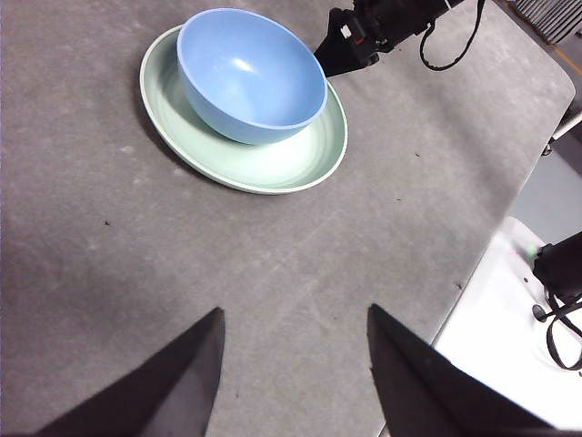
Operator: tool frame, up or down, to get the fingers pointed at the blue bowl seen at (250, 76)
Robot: Shift up.
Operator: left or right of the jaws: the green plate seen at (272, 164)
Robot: Left, that's it.
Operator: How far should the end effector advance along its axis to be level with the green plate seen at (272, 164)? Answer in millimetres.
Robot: 276 millimetres.
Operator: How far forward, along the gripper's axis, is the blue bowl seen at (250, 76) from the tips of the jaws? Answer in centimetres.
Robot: 34.1 centimetres or so.
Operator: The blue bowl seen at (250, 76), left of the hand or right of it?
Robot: Should be left.
